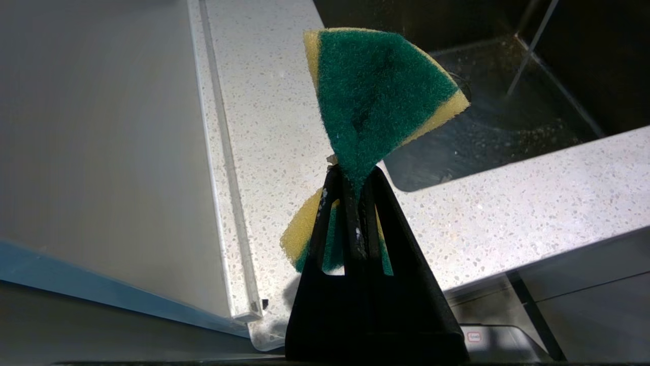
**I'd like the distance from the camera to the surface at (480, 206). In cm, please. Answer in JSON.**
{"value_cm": 32.4}

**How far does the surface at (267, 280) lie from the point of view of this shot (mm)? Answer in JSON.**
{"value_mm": 300}

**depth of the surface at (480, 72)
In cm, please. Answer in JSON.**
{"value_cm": 72.1}

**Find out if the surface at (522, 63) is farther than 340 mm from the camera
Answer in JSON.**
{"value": true}

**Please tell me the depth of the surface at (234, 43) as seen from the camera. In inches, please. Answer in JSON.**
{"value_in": 17.9}

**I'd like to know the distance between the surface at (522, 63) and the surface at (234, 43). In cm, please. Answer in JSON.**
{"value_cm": 63.2}

